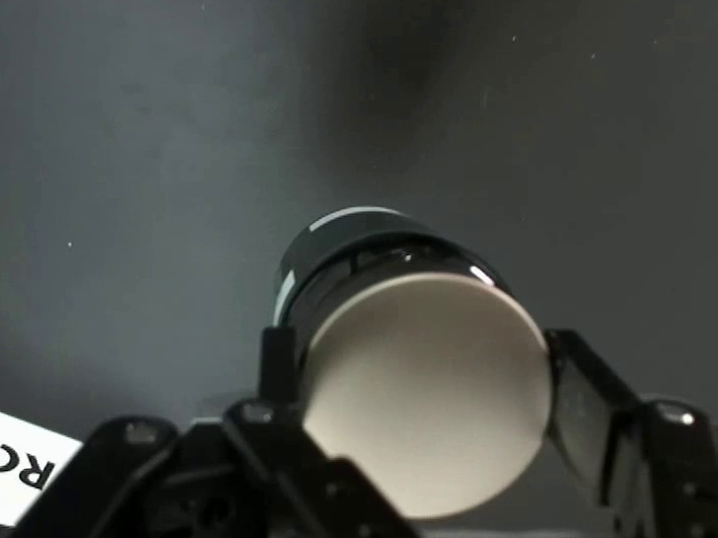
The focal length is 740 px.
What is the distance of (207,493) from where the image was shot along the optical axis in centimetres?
11.3

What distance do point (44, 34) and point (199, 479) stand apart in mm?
360

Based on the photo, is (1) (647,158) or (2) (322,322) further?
(1) (647,158)

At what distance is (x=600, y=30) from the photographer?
42.6 centimetres

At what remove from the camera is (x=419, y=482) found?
0.16m

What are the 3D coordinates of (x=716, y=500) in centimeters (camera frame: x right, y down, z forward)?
(4.5, 2.9, 9.8)

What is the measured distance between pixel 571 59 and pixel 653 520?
14.75 inches

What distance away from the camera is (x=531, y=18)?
0.42m

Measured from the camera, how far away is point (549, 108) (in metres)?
0.44

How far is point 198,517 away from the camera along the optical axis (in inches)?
4.46

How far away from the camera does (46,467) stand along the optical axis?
448 mm

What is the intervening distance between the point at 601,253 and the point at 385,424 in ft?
1.12

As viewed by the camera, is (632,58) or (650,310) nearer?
(632,58)

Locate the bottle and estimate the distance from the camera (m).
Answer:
(426, 392), 0.160 m

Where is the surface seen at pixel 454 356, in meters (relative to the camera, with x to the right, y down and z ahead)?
(0.020, 0.019, 0.160)

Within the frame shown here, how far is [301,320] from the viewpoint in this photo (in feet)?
0.56

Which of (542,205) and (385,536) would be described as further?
(542,205)

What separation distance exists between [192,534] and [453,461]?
68 mm
